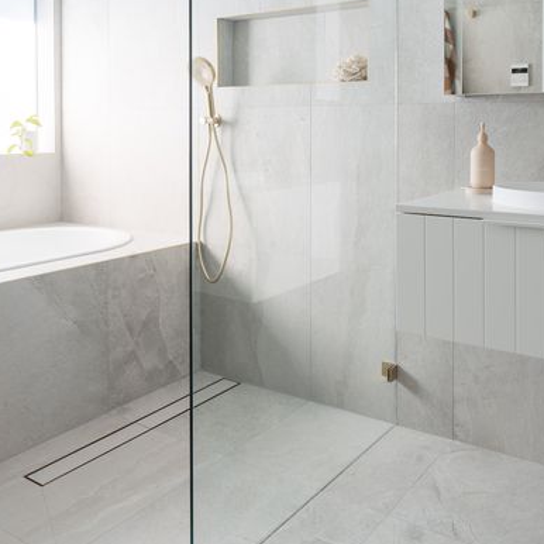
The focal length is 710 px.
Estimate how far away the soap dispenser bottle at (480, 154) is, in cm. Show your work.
Edges: (482, 123), (481, 192)
Real span ≈ 22.2 cm
Span in pixels = √((482 - 481)² + (192 - 123)²) = 69 px
Distance from the camera = focal length × real span / span in pixels = 710 × 22.2 / 69 = 228.4 cm
